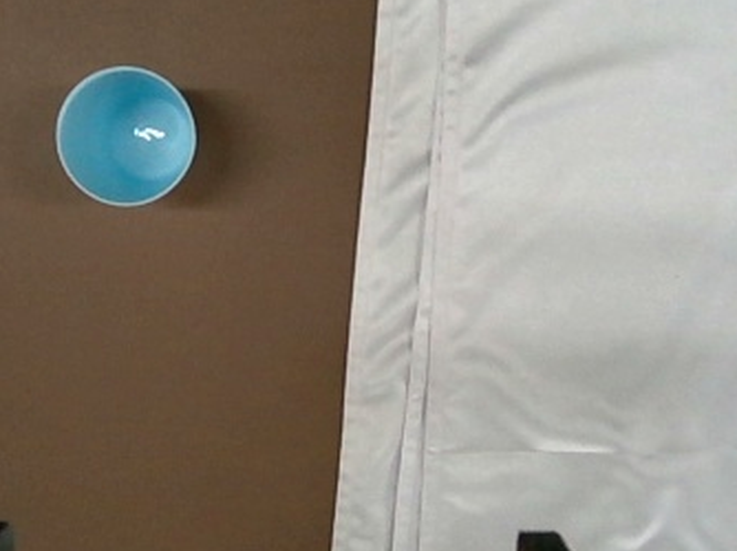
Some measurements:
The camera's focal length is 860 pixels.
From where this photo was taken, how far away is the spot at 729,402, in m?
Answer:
0.591m.
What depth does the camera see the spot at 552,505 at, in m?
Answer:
0.593m.
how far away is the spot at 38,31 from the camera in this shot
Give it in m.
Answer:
0.528m.
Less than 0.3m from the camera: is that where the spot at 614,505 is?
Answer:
No.
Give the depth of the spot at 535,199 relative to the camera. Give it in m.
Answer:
0.563m.
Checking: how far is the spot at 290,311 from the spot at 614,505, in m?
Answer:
0.258m.
